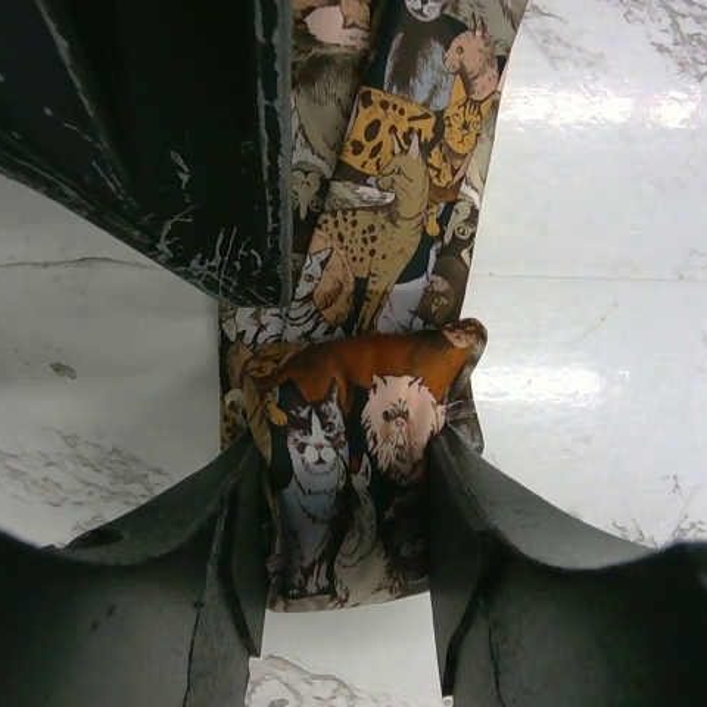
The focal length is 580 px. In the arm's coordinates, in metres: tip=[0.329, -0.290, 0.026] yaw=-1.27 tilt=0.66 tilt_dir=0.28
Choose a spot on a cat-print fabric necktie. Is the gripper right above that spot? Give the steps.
Cat-print fabric necktie: at (395, 77)
Where the gripper would land: (349, 428)
Gap right in the image ≈ 0.011 m
Gap up in the image ≈ 0.085 m
Image right, in the arm's axes = (cos(yaw), sin(yaw)) = (cos(-1.27), sin(-1.27)) = (0.296, -0.955)
Image up, in the arm's axes = (-sin(yaw), cos(yaw)) = (0.955, 0.296)
Move = gap right × image right + gap up × image up = 0.011 × (0.296, -0.955) + 0.085 × (0.955, 0.296) = (0.084, 0.015) m
Target = tip + move = (0.329, -0.290) + (0.084, 0.015) = (0.413, -0.275) m
Length of the move = √(0.084² + 0.015²) = 0.085 m
Lined up (within 0.02 m)? 0.085 ≥ 0.02, so no
